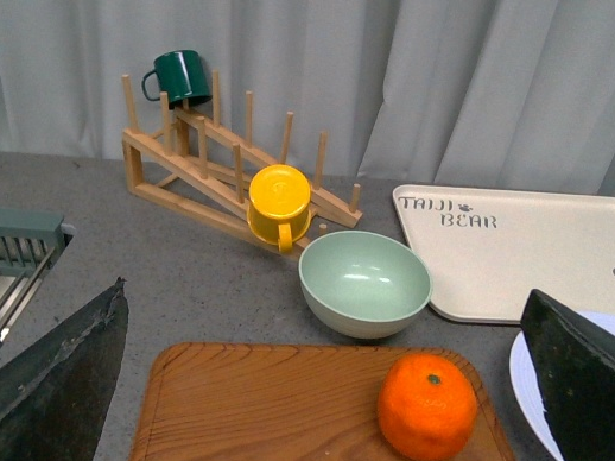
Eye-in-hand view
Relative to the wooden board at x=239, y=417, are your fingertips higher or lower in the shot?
higher
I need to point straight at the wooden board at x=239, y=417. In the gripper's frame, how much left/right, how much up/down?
left: 1.6 inches, down: 10.8 inches
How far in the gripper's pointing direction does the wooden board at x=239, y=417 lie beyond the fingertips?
around 7.0 inches
